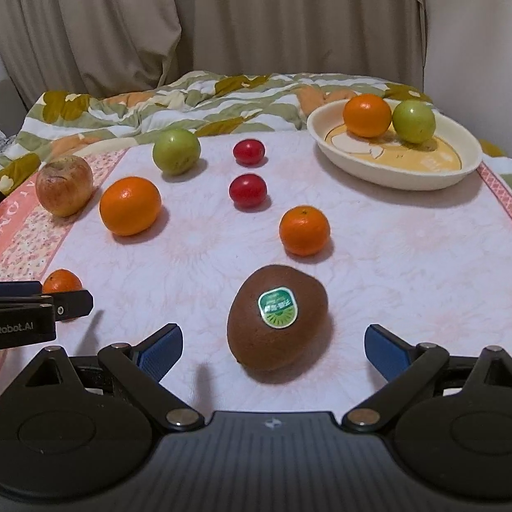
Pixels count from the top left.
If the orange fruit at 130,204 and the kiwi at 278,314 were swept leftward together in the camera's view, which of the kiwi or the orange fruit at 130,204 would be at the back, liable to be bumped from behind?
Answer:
the kiwi
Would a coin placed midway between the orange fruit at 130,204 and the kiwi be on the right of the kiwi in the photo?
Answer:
no
